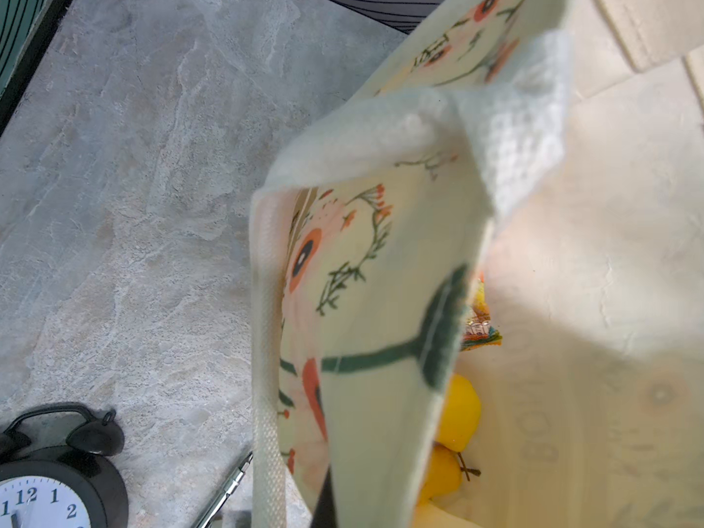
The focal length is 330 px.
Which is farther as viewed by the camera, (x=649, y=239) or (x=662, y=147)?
(x=649, y=239)

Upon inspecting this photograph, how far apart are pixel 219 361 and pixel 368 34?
0.43m

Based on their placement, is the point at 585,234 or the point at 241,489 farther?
the point at 585,234

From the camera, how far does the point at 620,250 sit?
249 millimetres

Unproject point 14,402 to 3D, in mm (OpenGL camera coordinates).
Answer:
(-258, -99, -245)

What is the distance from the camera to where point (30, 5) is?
1.202 ft

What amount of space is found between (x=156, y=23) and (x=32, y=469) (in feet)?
1.34

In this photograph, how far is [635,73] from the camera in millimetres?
171

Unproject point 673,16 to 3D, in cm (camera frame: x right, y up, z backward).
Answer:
(13.3, 9.6, -14.1)

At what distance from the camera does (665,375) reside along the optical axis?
239 millimetres

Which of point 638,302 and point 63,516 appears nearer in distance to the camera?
point 63,516

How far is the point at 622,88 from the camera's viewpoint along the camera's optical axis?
0.598 feet

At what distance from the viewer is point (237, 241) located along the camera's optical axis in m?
0.33

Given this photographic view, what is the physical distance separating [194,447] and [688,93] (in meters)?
0.39

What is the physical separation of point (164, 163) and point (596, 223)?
0.38 m

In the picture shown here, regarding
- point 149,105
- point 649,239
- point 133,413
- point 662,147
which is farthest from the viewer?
point 149,105

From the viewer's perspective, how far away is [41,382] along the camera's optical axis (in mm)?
253

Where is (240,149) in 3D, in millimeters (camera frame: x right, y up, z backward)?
(-121, 114, -357)

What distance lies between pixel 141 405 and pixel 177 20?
38.4 cm

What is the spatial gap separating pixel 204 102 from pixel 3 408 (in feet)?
1.01

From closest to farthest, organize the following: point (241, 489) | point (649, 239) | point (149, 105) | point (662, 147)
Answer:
point (241, 489) < point (662, 147) < point (649, 239) < point (149, 105)

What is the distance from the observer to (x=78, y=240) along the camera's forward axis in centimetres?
28.8

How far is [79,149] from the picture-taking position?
1.014ft
